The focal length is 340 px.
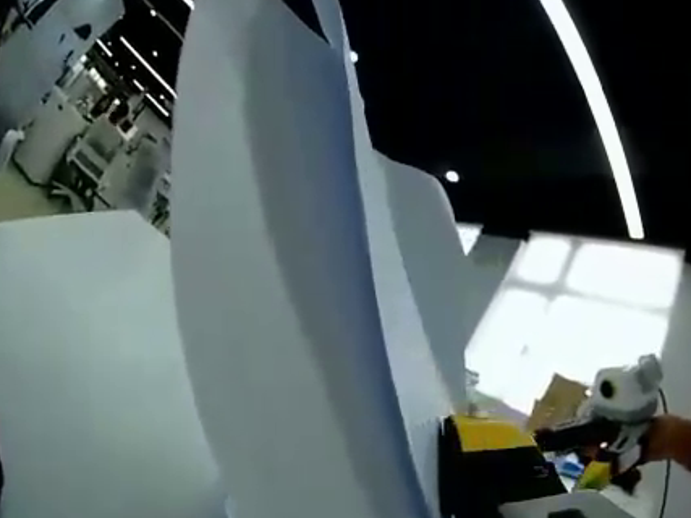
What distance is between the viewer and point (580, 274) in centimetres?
256.6

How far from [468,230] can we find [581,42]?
3.04 m

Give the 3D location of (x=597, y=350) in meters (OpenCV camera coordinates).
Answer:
(1.940, 0.755, 2.070)

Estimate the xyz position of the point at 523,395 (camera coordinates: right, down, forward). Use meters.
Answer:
(1.413, 1.161, 2.374)

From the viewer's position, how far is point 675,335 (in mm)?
1568

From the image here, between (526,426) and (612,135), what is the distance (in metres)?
1.80

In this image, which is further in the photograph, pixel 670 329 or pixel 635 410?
pixel 670 329

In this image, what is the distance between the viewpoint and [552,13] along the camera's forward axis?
113.7 centimetres

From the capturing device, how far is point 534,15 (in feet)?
5.12

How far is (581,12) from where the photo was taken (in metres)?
1.30

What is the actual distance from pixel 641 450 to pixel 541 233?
135.45 inches

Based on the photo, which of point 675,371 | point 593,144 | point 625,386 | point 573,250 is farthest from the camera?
point 573,250

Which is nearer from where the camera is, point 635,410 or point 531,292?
point 635,410

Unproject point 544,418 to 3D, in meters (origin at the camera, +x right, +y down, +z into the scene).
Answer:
(1.001, 0.869, 1.433)

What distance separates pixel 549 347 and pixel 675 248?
1.47 metres

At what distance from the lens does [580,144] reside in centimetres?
218.4

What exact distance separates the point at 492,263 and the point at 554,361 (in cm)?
140.2

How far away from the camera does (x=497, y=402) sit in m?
2.51

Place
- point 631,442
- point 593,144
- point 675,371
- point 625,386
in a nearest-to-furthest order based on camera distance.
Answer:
point 631,442 → point 625,386 → point 675,371 → point 593,144

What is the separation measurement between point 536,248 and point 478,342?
3.818 ft

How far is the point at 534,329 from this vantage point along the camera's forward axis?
264.8 cm

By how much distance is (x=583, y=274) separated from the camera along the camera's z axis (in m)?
2.54

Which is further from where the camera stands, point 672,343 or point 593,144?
point 593,144
